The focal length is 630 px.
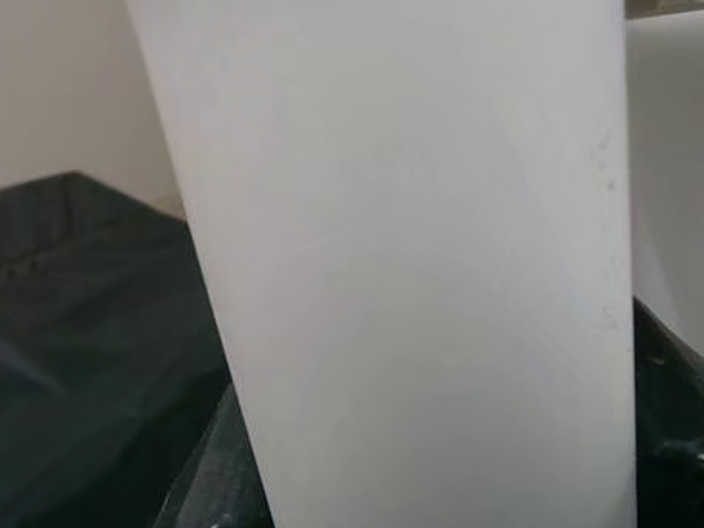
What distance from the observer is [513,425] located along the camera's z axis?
5.5 centimetres

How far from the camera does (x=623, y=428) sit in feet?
0.192

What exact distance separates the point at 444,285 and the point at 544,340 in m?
0.010

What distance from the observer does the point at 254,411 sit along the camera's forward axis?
0.061m

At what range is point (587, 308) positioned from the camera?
55 millimetres

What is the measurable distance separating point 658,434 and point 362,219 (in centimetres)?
3.6

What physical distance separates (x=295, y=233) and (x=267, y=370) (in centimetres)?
1.3

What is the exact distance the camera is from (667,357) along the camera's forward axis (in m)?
0.066

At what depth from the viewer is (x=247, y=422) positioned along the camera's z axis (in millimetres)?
63

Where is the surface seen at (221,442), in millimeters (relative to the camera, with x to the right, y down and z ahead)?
(-14, 19, 67)

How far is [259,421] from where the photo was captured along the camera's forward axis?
0.200 ft

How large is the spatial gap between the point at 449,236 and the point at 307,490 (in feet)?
0.090

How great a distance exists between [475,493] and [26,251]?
1.673ft

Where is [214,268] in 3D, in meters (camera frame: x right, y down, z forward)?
(-0.013, 0.000, 0.061)

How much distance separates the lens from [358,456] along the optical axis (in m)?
0.057

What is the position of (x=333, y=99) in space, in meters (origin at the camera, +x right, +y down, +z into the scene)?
(-0.002, -0.014, 0.054)

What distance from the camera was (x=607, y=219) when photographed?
2.17 inches
